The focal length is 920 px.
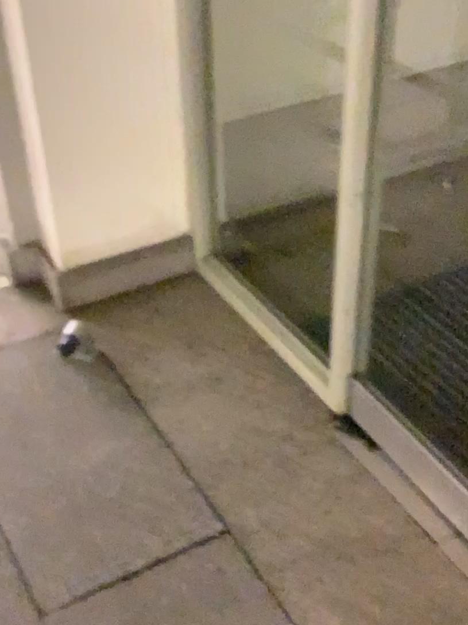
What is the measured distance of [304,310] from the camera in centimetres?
219

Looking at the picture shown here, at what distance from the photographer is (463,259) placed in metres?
2.45

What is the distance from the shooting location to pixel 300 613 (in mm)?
1537

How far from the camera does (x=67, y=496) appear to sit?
1.77 m

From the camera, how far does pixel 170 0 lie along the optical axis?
77.8 inches

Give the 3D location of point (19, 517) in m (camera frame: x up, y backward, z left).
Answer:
(-0.39, -1.73, 0.40)

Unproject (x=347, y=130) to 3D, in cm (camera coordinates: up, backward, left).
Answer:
(30, -154, -19)

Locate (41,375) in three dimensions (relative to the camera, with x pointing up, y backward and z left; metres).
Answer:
(-0.14, -2.10, 0.44)

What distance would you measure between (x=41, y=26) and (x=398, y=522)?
49.4 inches

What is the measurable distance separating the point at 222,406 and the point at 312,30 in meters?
0.99

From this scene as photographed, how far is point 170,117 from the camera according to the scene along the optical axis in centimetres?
212

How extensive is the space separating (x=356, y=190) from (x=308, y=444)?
545 millimetres

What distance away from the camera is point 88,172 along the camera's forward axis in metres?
2.12

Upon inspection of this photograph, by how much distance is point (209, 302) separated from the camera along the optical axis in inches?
90.9

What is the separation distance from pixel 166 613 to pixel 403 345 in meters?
0.89

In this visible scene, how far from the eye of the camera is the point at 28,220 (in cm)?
227

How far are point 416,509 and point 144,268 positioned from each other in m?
0.95
